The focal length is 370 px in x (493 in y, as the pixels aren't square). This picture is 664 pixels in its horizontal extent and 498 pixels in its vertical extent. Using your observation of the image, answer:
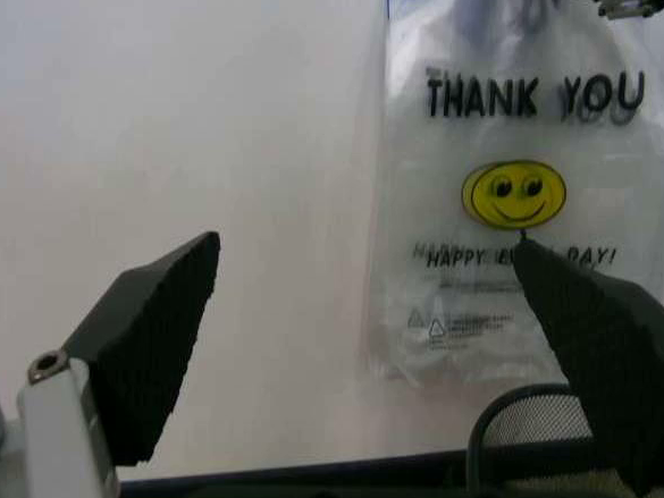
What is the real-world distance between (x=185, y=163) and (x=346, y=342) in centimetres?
26.9

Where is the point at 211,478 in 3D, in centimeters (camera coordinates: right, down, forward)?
(-17.4, 24.9, 53.6)

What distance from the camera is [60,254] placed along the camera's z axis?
43.9cm

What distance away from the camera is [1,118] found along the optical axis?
1.297 ft

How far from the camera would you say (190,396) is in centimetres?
50.5

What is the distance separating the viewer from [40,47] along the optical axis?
1.255ft

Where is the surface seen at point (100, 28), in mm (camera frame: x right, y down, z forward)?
(-244, -174, 384)

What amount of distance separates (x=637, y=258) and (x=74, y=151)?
2.086 feet

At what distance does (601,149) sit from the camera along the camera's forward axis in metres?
0.403

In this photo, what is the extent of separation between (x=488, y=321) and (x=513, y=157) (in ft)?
0.481

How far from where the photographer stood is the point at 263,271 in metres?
0.473

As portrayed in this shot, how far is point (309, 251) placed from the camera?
47.3 centimetres

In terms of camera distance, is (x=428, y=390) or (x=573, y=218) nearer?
(x=573, y=218)

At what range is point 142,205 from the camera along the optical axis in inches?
17.14

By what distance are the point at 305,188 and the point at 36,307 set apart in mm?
349

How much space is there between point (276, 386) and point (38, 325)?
0.304 meters

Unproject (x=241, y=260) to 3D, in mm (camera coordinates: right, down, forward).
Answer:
(-114, 10, 466)

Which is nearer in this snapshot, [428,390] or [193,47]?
[193,47]

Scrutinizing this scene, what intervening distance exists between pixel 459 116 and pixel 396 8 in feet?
0.364

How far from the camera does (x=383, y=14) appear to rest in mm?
413
